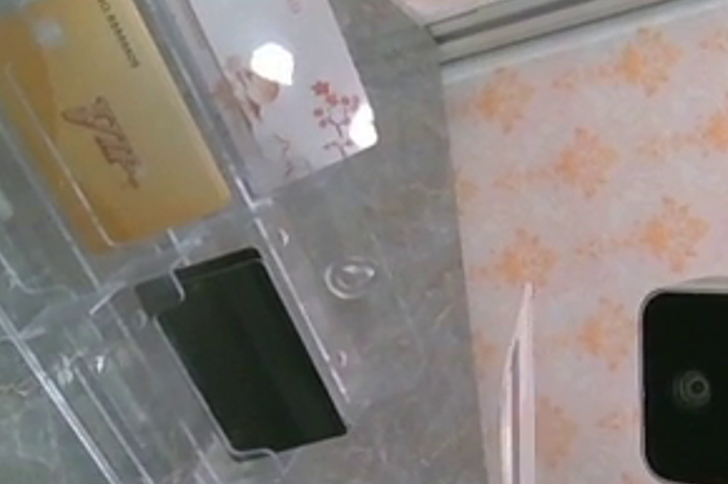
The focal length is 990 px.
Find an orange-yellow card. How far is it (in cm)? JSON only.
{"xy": [96, 111], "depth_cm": 33.8}
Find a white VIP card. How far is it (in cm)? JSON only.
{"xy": [272, 36], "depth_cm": 36.4}
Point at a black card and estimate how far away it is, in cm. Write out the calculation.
Pixel: (239, 349)
Edges: (194, 265), (286, 449)
Apparent size = sqrt((286 - 194)^2 + (449 - 265)^2) = 206 px
True size: about 8.6 cm
Depth = focal length * true size / apparent size = 990 * 8.6 / 206 = 41.3 cm
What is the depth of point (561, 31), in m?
0.806
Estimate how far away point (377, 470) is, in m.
0.599
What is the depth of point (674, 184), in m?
0.779
